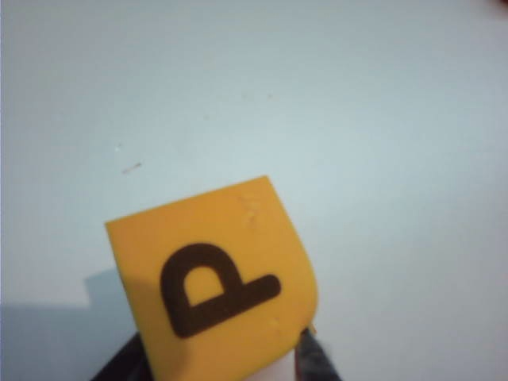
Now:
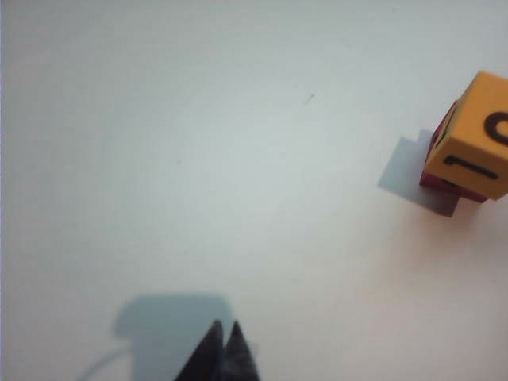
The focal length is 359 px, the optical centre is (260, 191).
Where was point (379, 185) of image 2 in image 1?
hidden
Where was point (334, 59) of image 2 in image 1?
[185, 125]
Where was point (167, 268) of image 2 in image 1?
out of view
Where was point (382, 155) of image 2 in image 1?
hidden
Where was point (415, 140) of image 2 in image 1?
hidden
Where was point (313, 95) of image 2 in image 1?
[140, 161]
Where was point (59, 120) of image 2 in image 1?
out of view
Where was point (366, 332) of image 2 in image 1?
out of view
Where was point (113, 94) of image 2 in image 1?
out of view
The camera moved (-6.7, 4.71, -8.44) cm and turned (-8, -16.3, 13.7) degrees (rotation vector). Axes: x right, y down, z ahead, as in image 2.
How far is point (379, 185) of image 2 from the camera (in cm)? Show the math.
Match in image 1: hidden, so can't triangulate
Depth by eye ≈ 30.6 cm
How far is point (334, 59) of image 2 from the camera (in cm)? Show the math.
Match in image 1: (185, 125)
Lens distortion: small
With the camera's turn undone = (185, 125) rotated by (8, 16.3, -13.7) degrees = (267, 82)
Shift in x = 267 - 334 = -67 px
Pixels from centre = 267 - 260 = 7 px
Depth = (focal length * move right - pixels from centre * move ahead) / shift = (359 * (-6.7) - 7 * (-8.44)) / (-67) = (-2405.3 - (-59.08)) / (-67) = -2346.22 / (-67) = 35.0 cm
